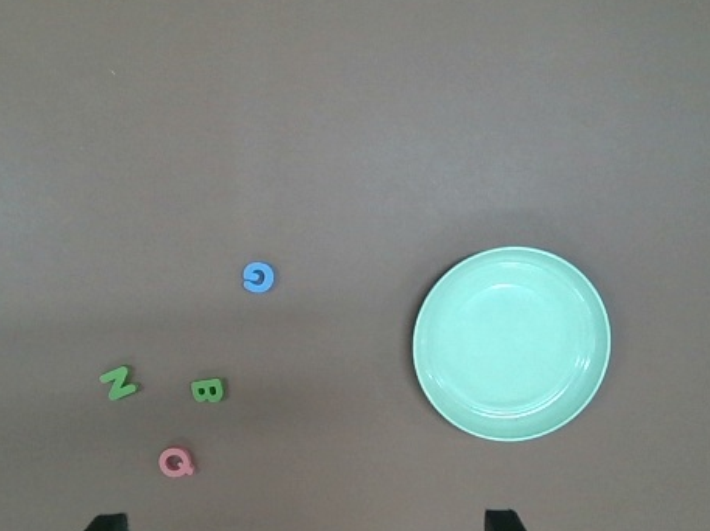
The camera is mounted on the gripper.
How wide is the mint plate seen at (510, 343), so I know how far to open the claw?
1. 200 millimetres 2. 113 millimetres
1
